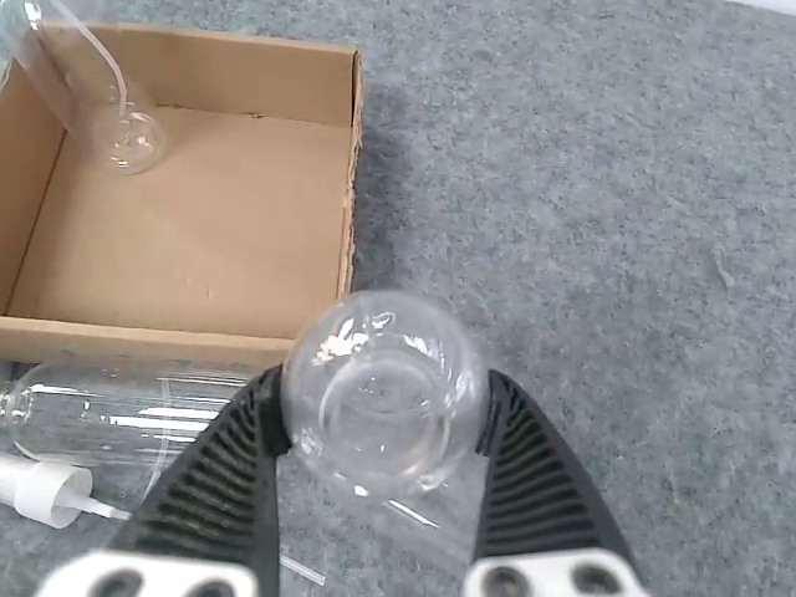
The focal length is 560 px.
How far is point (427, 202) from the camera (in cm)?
34.3
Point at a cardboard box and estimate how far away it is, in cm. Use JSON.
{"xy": [200, 260], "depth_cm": 30.4}
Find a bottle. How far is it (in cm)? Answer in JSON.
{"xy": [67, 413], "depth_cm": 25.9}
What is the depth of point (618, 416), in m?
0.297
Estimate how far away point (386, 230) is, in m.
0.330
